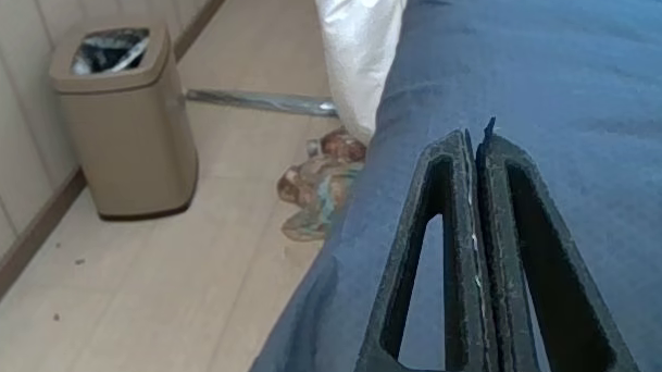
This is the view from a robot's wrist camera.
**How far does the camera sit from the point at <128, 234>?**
120 centimeters

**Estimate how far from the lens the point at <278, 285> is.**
109 centimeters

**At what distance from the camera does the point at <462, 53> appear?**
54 centimeters

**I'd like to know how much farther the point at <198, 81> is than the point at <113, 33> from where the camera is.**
34 centimeters

